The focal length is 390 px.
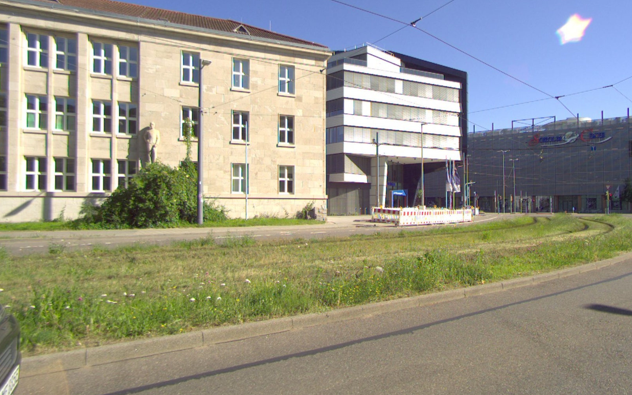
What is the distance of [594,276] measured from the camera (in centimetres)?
753

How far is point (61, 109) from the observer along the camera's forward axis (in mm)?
24122

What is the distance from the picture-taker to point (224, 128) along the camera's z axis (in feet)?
87.4

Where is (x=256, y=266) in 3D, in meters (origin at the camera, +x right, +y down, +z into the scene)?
(-1.27, 1.42, 8.34)

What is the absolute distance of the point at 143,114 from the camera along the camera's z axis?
2511 cm

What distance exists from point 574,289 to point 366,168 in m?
50.4

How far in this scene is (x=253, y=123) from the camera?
89.4ft

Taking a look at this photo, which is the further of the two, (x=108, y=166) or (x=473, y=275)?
(x=108, y=166)

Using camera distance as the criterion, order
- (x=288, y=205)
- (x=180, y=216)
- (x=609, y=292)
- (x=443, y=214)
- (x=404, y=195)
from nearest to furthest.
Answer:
1. (x=609, y=292)
2. (x=180, y=216)
3. (x=288, y=205)
4. (x=443, y=214)
5. (x=404, y=195)

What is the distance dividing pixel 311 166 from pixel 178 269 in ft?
69.3

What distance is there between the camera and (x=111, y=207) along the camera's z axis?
19.8m

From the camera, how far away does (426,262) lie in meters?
6.64

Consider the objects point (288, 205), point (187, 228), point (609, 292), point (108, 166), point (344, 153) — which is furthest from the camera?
point (344, 153)

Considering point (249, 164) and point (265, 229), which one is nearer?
point (265, 229)

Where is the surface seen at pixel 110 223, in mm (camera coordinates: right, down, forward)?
(-10206, 1244, 19850)

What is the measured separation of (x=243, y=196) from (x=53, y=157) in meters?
11.3

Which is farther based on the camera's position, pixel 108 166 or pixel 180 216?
pixel 108 166

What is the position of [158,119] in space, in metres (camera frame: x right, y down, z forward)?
(-10.02, -4.82, 25.37)

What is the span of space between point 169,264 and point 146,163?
43.7 feet

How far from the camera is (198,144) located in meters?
21.5

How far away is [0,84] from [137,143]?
300 inches

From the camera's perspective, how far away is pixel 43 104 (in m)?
23.7

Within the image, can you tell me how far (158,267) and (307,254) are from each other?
343cm
